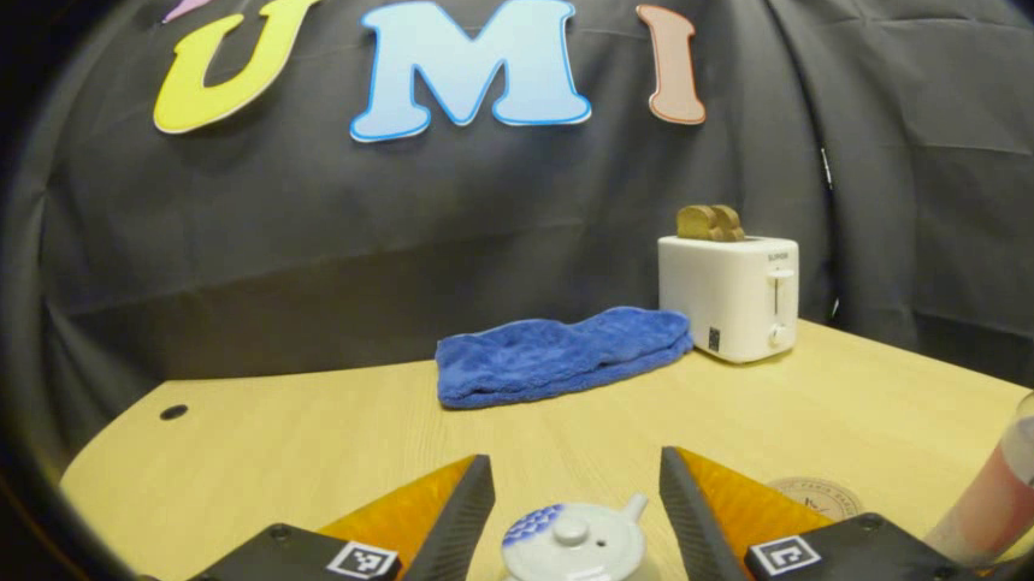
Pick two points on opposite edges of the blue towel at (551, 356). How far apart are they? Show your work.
Real size ≈ 32.8 cm
Edge pixels: (440, 372), (690, 337)
Size in pixels = √((690 - 440)² + (372 - 337)²) = 252 px
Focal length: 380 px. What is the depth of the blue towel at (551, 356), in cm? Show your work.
Distance from the camera = focal length × real size / size in pixels = 380 × 32.8 / 252 = 49.5 cm
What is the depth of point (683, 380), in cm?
42.9
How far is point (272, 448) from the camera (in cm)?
28.2
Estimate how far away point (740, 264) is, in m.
0.409
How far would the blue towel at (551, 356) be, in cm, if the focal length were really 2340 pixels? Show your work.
Distance from the camera = focal length × real size / size in pixels = 2340 × 32.8 / 252 = 304.6 cm
